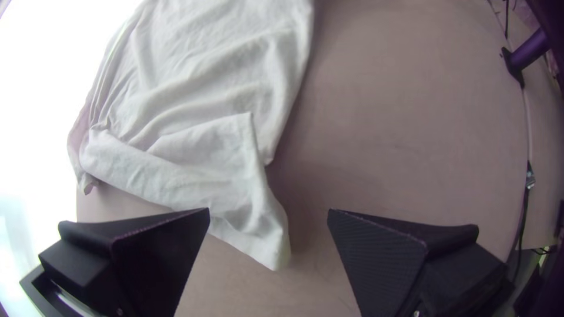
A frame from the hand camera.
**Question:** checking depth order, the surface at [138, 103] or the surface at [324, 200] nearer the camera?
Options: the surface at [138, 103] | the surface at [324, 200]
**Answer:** the surface at [324, 200]

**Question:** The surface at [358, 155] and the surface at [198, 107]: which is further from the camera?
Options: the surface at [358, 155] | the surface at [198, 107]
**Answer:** the surface at [198, 107]

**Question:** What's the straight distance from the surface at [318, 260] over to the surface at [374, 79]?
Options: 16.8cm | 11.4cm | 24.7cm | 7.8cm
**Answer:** 16.8cm

